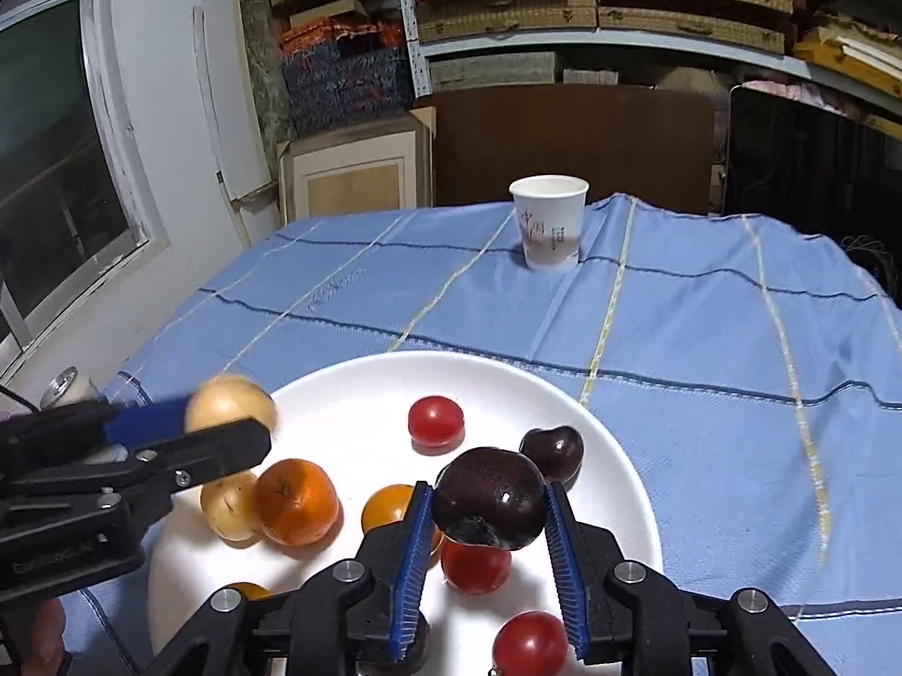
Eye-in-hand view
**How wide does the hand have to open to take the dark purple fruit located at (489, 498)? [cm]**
3.2 cm

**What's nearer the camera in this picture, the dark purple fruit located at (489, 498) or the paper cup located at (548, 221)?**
The dark purple fruit

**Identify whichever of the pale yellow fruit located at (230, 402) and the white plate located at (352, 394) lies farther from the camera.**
The white plate

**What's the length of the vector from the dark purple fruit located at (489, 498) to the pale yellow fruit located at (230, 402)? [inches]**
4.2 in

